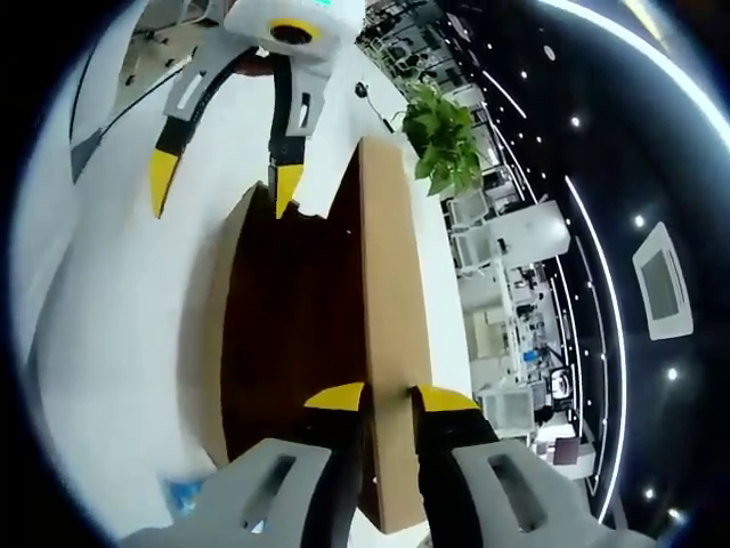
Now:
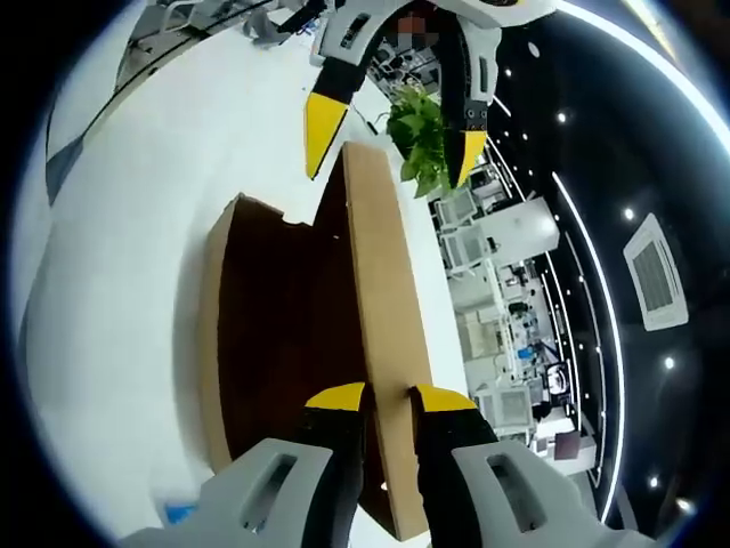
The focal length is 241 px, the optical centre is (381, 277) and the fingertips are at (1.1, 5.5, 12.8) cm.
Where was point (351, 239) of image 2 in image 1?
[362, 236]
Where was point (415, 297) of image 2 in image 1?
[421, 297]
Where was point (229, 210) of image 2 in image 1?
[247, 198]
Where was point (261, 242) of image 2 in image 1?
[276, 233]
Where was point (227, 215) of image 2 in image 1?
[244, 203]
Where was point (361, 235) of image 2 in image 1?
[370, 233]
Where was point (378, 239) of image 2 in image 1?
[387, 236]
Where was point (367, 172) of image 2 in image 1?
[382, 170]
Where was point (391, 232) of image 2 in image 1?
[401, 230]
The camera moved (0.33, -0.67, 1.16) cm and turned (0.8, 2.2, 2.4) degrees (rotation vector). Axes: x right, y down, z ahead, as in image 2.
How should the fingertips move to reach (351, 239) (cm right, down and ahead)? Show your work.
Same point in image 1: (362, 236)
Lens distortion: small
Corrected for the turn = (362, 236) rotated by (-0.8, -2.2, -2.4) degrees = (351, 240)
Shift in y = 240 - 239 = 1 px, too small to triangulate
Estimated depth ≈ 13.8 cm
Right of the camera = (x - centre x) × depth / focal length = (351 - 381) × 13.8 / 241 = -1.7 cm
Down from the camera = (y - centre y) × depth / focal length = (239 - 277) × 13.8 / 241 = -2.2 cm
Offset = (right, down, depth) - fingertips = (-1.7, -2.2, 13.8) - (1.1, 5.5, 12.8) = (-2.8, -7.7, 1.0) cm
Between the fingers? no
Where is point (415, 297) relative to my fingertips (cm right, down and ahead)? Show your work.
Same point in image 1: (421, 297)
Lens distortion: small
Corrected for the turn = (421, 297) rotated by (-0.8, -2.2, -2.4) degrees = (412, 299)
Shift in x = 412 - 415 = -3 px, too small to triangulate
Estimated depth ≈ 13.9 cm
Right of the camera = (x - centre x) × depth / focal length = (415 - 381) × 13.9 / 241 = 2.0 cm
Down from the camera = (y - centre y) × depth / focal length = (297 - 277) × 13.9 / 241 = 1.2 cm
Offset = (right, down, depth) - fingertips = (2.0, 1.2, 13.9) - (1.1, 5.5, 12.8) = (0.9, -4.3, 1.1) cm
Between the fingers? no
